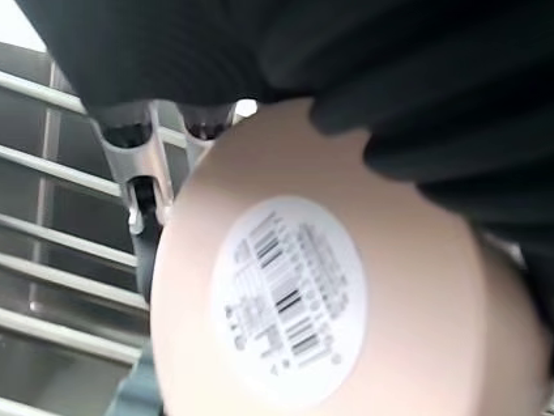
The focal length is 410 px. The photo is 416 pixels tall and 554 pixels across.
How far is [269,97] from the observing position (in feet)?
0.304

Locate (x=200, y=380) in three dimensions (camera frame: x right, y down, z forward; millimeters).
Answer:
(-19, 43, 97)

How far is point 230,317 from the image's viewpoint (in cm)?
9.5

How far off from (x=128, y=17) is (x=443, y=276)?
68 millimetres

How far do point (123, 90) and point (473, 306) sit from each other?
0.271ft

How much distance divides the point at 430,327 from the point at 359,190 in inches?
1.09

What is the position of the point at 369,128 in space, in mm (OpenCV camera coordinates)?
(15, -12, 66)

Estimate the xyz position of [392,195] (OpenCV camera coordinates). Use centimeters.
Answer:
(2.0, -0.2, 7.2)

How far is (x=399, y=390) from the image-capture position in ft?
0.215

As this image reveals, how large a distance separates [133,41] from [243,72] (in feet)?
0.068

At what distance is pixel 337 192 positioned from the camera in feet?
0.262

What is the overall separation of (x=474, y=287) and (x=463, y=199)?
0.014 meters

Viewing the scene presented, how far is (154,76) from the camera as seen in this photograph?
88mm

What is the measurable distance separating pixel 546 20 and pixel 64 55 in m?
0.082

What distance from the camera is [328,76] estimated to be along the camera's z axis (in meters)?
0.066

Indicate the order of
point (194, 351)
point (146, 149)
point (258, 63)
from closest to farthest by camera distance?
1. point (258, 63)
2. point (194, 351)
3. point (146, 149)

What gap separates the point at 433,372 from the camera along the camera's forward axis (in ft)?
0.206

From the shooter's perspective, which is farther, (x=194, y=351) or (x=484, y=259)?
(x=194, y=351)

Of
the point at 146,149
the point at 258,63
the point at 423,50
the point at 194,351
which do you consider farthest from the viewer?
the point at 146,149

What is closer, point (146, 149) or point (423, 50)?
point (423, 50)

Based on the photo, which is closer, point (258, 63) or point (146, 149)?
point (258, 63)

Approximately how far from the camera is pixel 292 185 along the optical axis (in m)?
0.088

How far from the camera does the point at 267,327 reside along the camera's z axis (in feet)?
0.287
